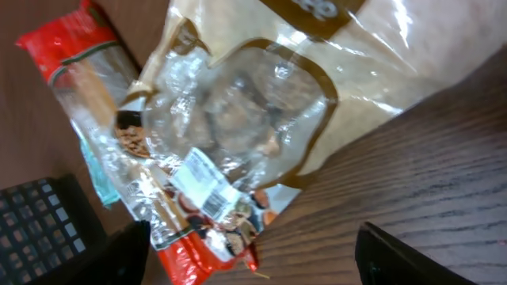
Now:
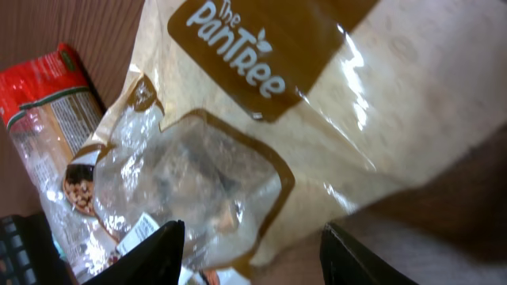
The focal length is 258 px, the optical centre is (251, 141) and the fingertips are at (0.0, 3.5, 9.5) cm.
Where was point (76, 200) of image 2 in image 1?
[126, 143]
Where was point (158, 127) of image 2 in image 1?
[204, 66]
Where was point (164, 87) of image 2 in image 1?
[211, 26]
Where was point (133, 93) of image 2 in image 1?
[175, 38]
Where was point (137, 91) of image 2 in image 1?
[179, 35]
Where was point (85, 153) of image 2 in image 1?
[130, 101]
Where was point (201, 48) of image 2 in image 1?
out of view
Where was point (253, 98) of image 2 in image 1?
[309, 22]
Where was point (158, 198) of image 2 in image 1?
[208, 132]
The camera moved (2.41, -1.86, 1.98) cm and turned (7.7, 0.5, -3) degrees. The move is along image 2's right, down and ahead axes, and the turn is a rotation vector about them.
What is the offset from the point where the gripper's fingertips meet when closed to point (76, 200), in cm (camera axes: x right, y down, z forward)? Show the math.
Same point in image 1: (126, 143)
Lens distortion: small
Corrected for the turn = (126, 143) rotated by (-7.7, -0.5, 3) degrees = (121, 171)
Disparity in x = 121 - 76 = 45 px
Pixels from centre = 121 - 251 = -130 px
Depth = (focal length · move right - pixels from centre · move ahead) / disparity = (258 · 2.41 - (-130) · 1.98) / 45 = (621.78 - (-257.4)) / 45 = 879.18 / 45 = 19.5 cm
Right of the camera ≈ -13.4 cm
Down from the camera ≈ 4.5 cm
From the fingertips = (right, down, depth) - fingertips = (-13.4, 4.5, 19.5) - (0.0, 3.5, 9.5) = (-13.4, 1.0, 10.0) cm
Between the fingers? no
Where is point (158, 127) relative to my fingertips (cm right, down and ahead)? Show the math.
Same point in image 1: (204, 66)
Lens distortion: small
Corrected for the turn = (204, 66) rotated by (-7.7, -0.5, 3) degrees = (206, 100)
Disparity in x = 206 - 158 = 48 px
Pixels from centre = 206 - 251 = -45 px
Depth = (focal length · move right - pixels from centre · move ahead) / disparity = (258 · 2.41 - (-45) · 1.98) / 48 = (621.78 - (-89.1)) / 48 = 710.88 / 48 = 14.8 cm
Right of the camera = (x - centre x) · depth / focal length = (158 - 251) · 14.8 / 258 = -5.3 cm
Down from the camera = (y - centre y) · depth / focal length = (127 - 141) · 14.8 / 258 = -0.8 cm
From the fingertips = (right, down, depth) - fingertips = (-5.3, -0.8, 14.8) - (0.0, 3.5, 9.5) = (-5.3, -4.3, 5.3) cm
Between the fingers? no
